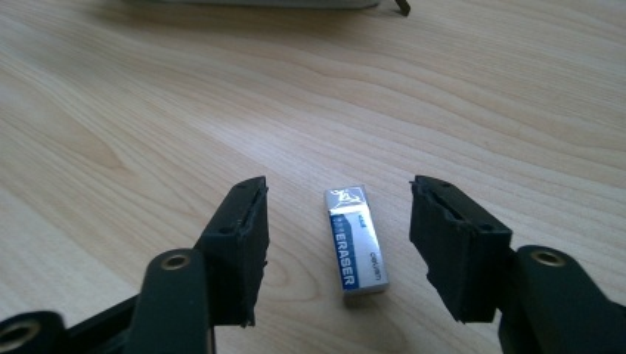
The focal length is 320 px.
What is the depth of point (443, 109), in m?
0.17
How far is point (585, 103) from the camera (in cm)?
16.7
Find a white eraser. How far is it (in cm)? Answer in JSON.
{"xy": [355, 242], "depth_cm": 12.4}
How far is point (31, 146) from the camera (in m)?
0.17
